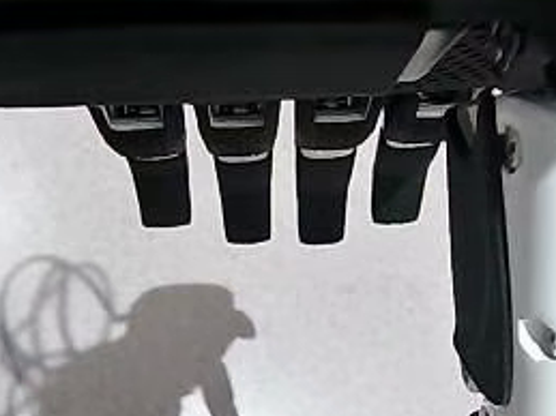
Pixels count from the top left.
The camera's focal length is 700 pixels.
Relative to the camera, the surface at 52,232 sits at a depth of 60.7cm.
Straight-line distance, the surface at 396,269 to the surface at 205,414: 21.2cm.
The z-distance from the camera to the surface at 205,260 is 60.9cm.
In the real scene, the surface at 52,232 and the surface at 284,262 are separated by 20.4cm, point to point.
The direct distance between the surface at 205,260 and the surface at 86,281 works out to 10.3cm.
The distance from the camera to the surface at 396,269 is 61.9cm.
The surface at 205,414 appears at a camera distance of 57.3cm.
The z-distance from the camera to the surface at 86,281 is 59.7cm.
